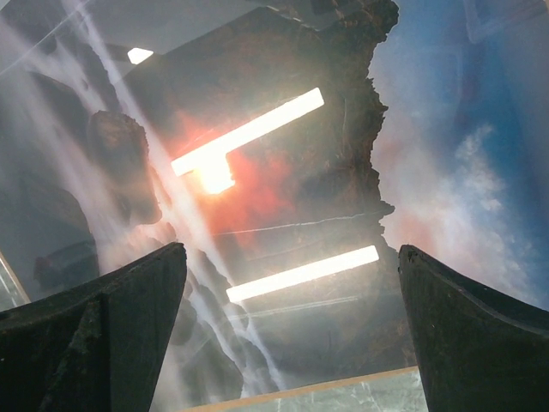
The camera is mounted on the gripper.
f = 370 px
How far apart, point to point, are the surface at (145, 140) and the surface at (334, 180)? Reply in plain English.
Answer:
The distance of the surface at (145, 140) from the surface at (334, 180) is about 0.121 m.
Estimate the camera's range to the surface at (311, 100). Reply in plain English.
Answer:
The surface at (311, 100) appears at a camera distance of 0.191 m.
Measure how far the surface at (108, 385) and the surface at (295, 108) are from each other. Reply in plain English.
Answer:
The surface at (295, 108) lies at a distance from the surface at (108, 385) of about 0.148 m.
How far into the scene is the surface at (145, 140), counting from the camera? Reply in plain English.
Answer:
From where the picture was taken, the surface at (145, 140) is about 0.237 m away.
